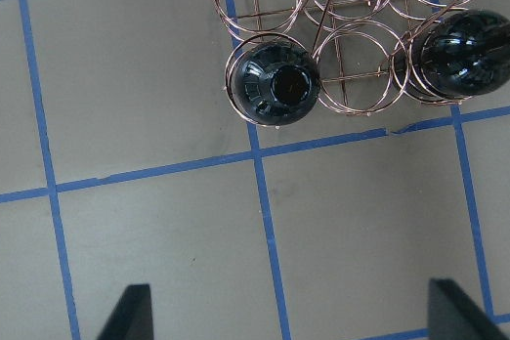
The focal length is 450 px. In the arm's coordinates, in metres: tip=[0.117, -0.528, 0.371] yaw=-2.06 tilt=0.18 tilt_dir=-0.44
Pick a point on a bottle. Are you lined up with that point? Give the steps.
Bottle: pixel (276, 74)
Where the gripper would land: (269, 196)
Gap right in the image ≈ 0.002 m
Gap up in the image ≈ 0.096 m
Image right, in the arm's axes = (cos(yaw), sin(yaw)) = (cos(-2.06), sin(-2.06)) = (-0.470, -0.883)
Image up, in the arm's axes = (-sin(yaw), cos(yaw)) = (0.883, -0.470)
Move = gap right * image right + gap up * image up = 0.002 * (-0.470, -0.883) + 0.096 * (0.883, -0.470) = (0.084, -0.047) m
Target = tip + move = (0.117, -0.528) + (0.084, -0.047) = (0.201, -0.575) m
Length of the move = sqrt(0.084^2 + (-0.047)^2) = 0.096 m
Lined up (within 0.02 m)? 0.096 >= 0.02, so no
